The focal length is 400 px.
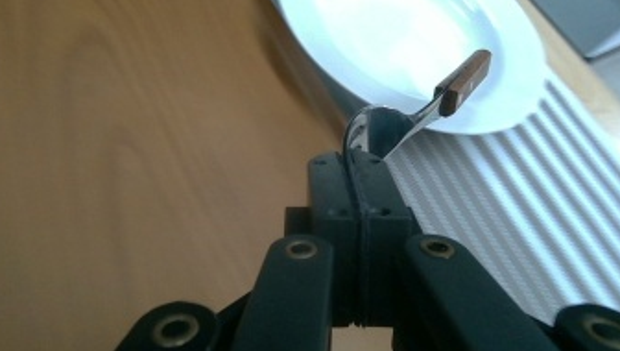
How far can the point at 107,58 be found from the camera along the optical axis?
229mm

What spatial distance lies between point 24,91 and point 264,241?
0.484 ft

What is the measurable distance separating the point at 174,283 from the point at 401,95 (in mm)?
176

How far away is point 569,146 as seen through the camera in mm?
316

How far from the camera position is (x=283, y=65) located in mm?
265

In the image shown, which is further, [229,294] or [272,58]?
[272,58]

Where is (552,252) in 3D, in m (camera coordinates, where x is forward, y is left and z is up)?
(0.263, -0.158, -0.050)

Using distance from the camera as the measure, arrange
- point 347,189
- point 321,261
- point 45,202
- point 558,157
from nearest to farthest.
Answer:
point 321,261, point 347,189, point 45,202, point 558,157

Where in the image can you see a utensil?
(432,102)

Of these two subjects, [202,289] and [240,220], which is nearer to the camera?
[202,289]

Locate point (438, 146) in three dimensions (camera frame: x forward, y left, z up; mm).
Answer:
(276, -88, 20)

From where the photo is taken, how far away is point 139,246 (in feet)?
0.62

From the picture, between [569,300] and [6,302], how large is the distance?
0.976ft

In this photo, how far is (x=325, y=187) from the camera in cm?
9.5

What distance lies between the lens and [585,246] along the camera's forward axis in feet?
0.90

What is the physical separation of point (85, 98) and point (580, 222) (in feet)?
1.07

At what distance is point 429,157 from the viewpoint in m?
0.27

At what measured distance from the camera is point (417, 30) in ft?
1.03
